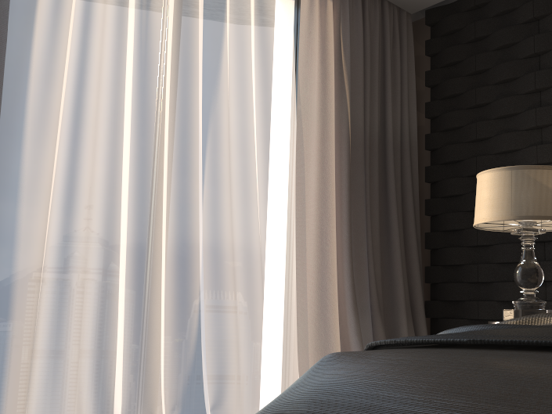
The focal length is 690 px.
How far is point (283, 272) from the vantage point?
11.2 feet

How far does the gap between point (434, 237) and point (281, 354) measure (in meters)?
1.18

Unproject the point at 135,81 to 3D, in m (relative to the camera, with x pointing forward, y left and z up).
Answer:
(2.97, 0.57, 0.52)

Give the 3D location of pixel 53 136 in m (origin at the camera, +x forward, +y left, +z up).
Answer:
(2.62, 0.79, 0.26)

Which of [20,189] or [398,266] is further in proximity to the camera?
[398,266]

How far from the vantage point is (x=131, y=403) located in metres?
2.82

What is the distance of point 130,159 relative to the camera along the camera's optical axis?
9.61 feet

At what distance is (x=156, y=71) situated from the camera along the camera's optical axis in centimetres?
293

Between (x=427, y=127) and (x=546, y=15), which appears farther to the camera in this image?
(x=427, y=127)

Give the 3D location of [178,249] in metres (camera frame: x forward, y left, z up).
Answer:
(3.02, 0.40, -0.18)

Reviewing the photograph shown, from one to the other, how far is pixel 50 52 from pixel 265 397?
5.78 feet

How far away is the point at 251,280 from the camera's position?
325 cm

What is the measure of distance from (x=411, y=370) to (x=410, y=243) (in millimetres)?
2811

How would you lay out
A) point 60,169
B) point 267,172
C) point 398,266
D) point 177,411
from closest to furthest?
point 60,169 → point 177,411 → point 267,172 → point 398,266

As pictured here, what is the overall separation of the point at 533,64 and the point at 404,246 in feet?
4.14

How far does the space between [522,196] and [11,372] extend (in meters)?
1.97

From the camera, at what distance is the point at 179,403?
9.72 feet

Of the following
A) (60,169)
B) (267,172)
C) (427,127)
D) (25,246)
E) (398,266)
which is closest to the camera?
(25,246)

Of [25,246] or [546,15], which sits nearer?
[25,246]

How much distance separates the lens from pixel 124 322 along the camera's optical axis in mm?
2857

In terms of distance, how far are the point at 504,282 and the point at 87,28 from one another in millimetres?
2303

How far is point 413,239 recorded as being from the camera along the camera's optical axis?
396cm

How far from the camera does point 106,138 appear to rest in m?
2.80
